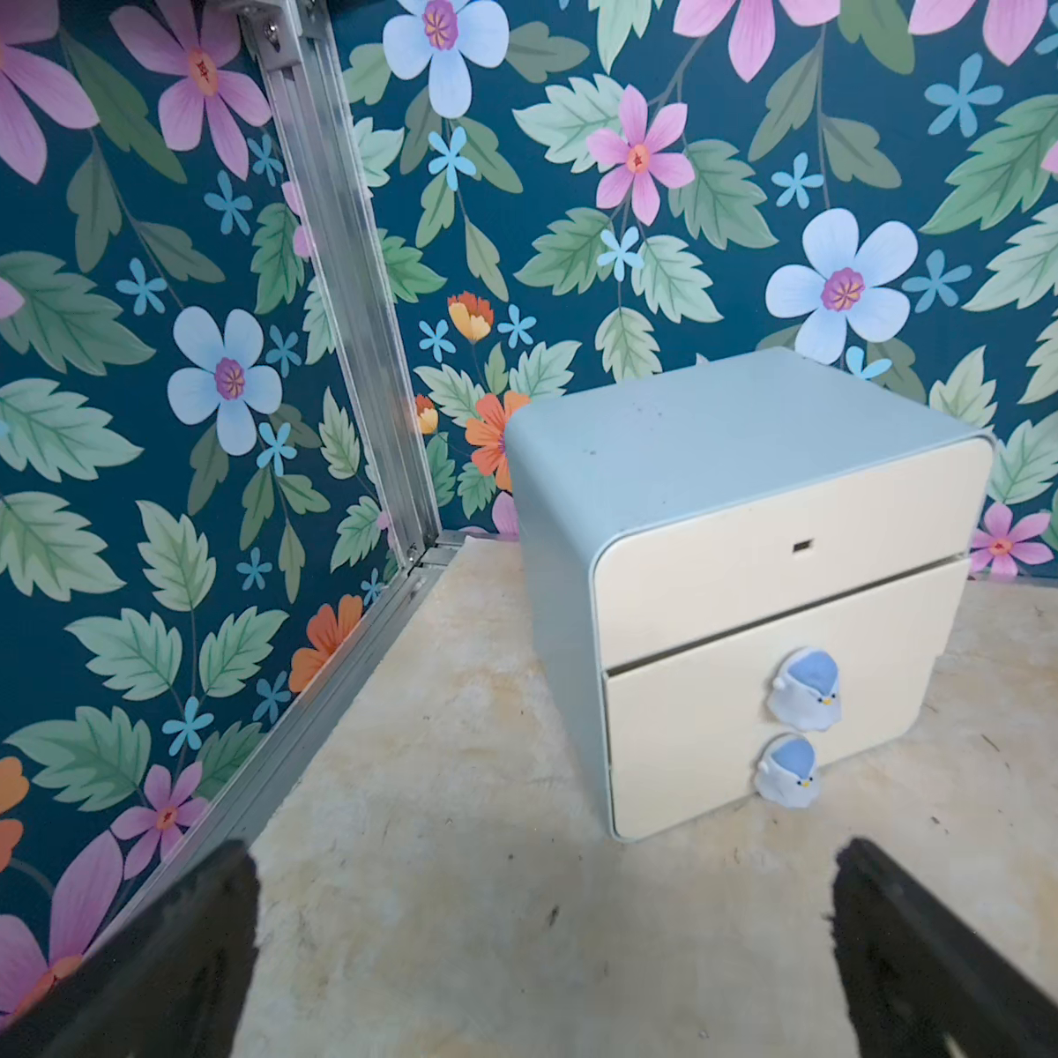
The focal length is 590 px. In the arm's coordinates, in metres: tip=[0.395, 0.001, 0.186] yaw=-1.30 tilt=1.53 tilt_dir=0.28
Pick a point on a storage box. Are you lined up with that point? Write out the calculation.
Storage box: at (750, 504)
Where the gripper would land if lowered straight down: below the picture
Error right in the picture ≈ 0.066 m
Error up in the picture ≈ 0.128 m
Picture right, in the arm's axes = (cos(yaw), sin(yaw)) = (cos(-1.30), sin(-1.30)) = (0.267, -0.964)
Picture up, in the arm's axes = (-sin(yaw), cos(yaw)) = (0.964, 0.267)
Move = error right × picture right + error up × picture up = 0.066 × (0.267, -0.964) + 0.128 × (0.964, 0.267) = (0.141, -0.029) m
New position = tip + move = (0.395, 0.001) + (0.141, -0.029) = (0.536, -0.028) m
Distance to move = √(0.141² + (-0.029)²) = 0.144 m
Lined up (within 0.02 m)? 0.144 ≥ 0.02, so no
